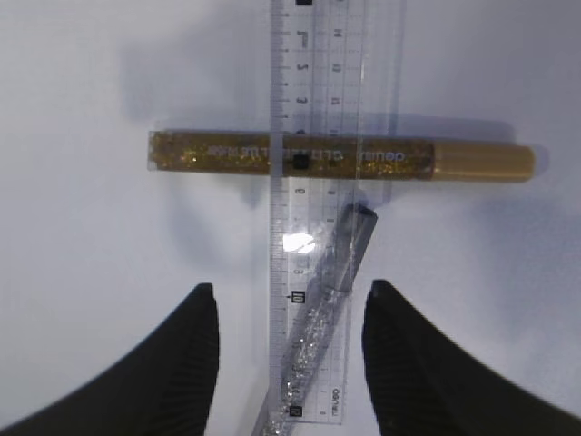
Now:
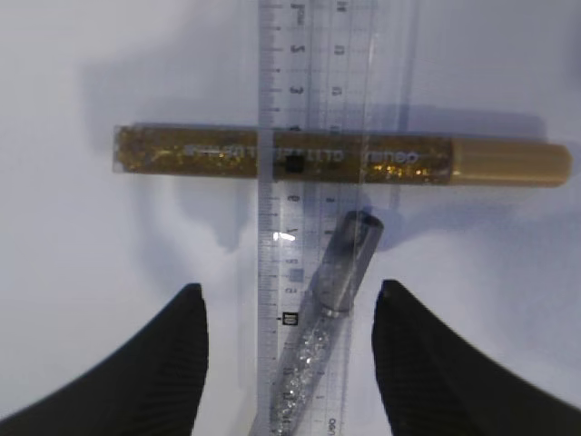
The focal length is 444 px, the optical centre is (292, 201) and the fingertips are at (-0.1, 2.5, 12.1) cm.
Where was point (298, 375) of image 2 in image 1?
[305, 349]
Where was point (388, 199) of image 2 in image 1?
[381, 192]
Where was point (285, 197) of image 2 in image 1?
[293, 190]
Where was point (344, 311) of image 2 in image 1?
[345, 290]
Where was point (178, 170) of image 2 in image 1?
[203, 168]
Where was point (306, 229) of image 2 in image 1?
[311, 218]
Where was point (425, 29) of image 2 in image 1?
[408, 51]
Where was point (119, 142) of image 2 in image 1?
[153, 144]
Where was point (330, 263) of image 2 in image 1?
[332, 248]
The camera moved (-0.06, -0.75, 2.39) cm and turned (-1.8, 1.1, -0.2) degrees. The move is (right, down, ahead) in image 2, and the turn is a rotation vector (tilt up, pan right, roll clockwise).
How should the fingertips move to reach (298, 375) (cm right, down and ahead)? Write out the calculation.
Match in image 1: (305, 349)
Lens distortion: small
Corrected for the turn = (305, 349) rotated by (1.8, -1.1, 0.2) degrees = (296, 334)
Disparity in y = 334 - 375 = -41 px
Pixels from centre = 334 - 201 = 133 px
Depth = (focal length * move down - pixels from centre * move ahead) / disparity = (444 * (-0.75) - 133 * 2.39) / (-41) = (-333 - 317.87) / (-41) = -650.87 / (-41) = 15.9 cm
Right of the camera = (x - centre x) * depth / focal length = (298 - 292) * 15.9 / 444 = 0.2 cm
Down from the camera = (y - centre y) * depth / focal length = (375 - 201) * 15.9 / 444 = 6.2 cm
Offset = (right, down, depth) - fingertips = (0.2, 6.2, 15.9) - (-0.1, 2.5, 12.1) = (0.3, 3.7, 3.8) cm
Between the fingers? no
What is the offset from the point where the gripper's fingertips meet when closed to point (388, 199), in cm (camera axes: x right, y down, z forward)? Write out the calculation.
Match in image 1: (381, 192)
Lens distortion: small
Corrected for the turn = (381, 192) rotated by (1.8, -1.1, 0.2) degrees = (372, 178)
Disparity in y = 178 - 199 = -21 px
Pixels from centre = 178 - 201 = -23 px
Depth = (focal length * move down - pixels from centre * move ahead) / disparity = (444 * (-0.75) - (-23) * 2.39) / (-21) = (-333 - (-54.97)) / (-21) = -278.03 / (-21) = 13.2 cm
Right of the camera = (x - centre x) * depth / focal length = (388 - 292) * 13.2 / 444 = 2.9 cm
Down from the camera = (y - centre y) * depth / focal length = (199 - 201) * 13.2 / 444 = -0.1 cm
Offset = (right, down, depth) - fingertips = (2.9, -0.1, 13.2) - (-0.1, 2.5, 12.1) = (3.0, -2.6, 1.1) cm
Between the fingers? no
